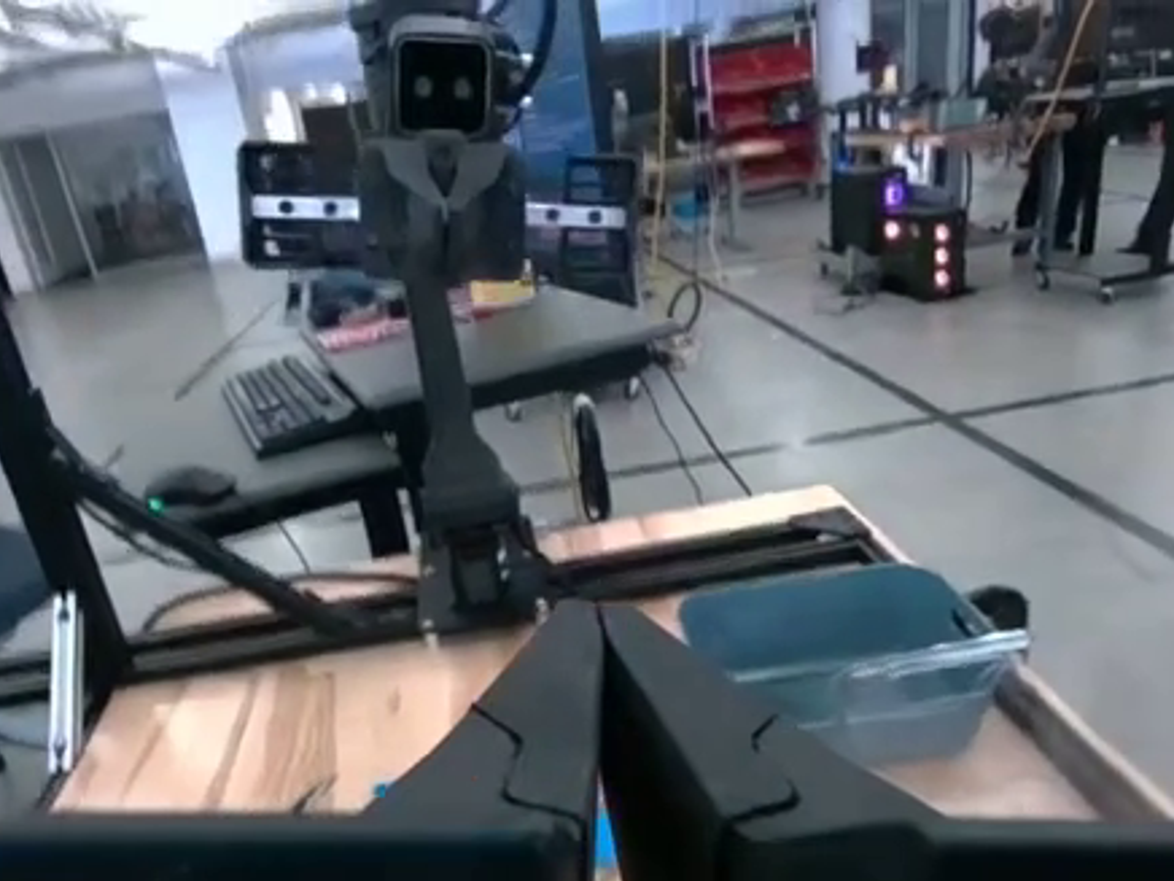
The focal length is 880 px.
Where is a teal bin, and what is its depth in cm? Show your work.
Location: (871, 696)
Opposite edges: (768, 583), (978, 723)
Size in the image = √((978 - 768)² + (723 - 583)²) = 252 px
Actual size ≈ 17.4 cm
Distance from the camera = focal length · actual size / size in the image = 880 · 17.4 / 252 = 60.8 cm
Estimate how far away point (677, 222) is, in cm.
634.9
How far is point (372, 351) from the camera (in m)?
1.354
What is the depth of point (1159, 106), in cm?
431.8
